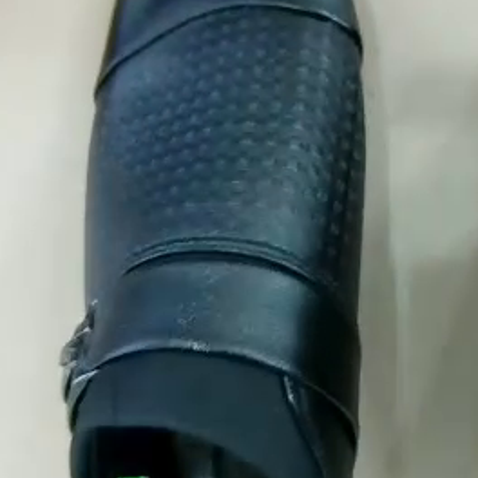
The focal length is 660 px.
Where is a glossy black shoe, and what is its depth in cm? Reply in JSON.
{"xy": [214, 352], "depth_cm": 13.7}
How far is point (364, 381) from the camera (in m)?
0.227
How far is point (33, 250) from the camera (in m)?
0.232
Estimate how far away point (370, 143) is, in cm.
21.2
